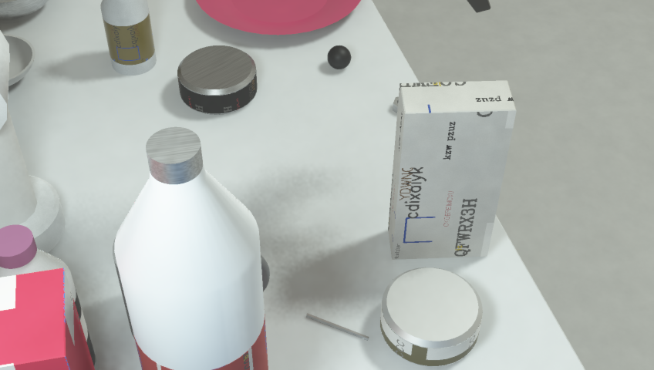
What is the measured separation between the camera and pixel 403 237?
83.9cm

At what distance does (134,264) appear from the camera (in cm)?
54.1

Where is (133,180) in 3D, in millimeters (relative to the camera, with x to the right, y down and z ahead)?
(-194, -4, 931)

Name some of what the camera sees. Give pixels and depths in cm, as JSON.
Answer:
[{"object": "can", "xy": [217, 79], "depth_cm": 98.9}]

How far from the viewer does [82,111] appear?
1.005 m

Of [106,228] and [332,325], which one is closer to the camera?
[332,325]

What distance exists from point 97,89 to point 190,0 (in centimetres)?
19.4

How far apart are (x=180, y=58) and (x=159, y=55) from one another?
0.086ft

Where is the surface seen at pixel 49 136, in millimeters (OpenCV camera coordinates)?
(-291, -51, 976)

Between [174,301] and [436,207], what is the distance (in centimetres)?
33.2

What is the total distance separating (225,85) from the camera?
0.983 meters

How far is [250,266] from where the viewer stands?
1.823ft

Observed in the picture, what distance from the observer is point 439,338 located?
2.482 feet

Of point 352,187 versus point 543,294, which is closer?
point 352,187

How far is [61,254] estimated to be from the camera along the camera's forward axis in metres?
0.862

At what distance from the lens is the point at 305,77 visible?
1.049 meters

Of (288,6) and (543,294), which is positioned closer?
(288,6)

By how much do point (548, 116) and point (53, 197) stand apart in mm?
1734
